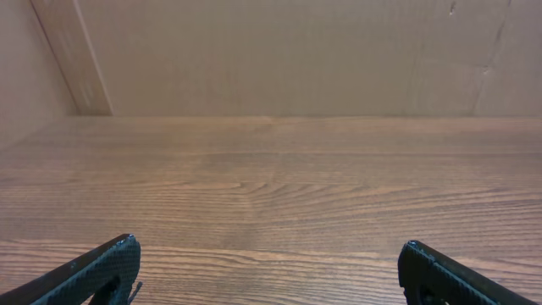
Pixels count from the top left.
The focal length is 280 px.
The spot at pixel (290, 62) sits 56.6 cm from the camera.
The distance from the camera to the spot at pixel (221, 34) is 54.7 cm.
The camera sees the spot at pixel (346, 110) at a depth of 61.0 cm.
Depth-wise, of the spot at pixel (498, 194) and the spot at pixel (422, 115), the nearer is the spot at pixel (498, 194).
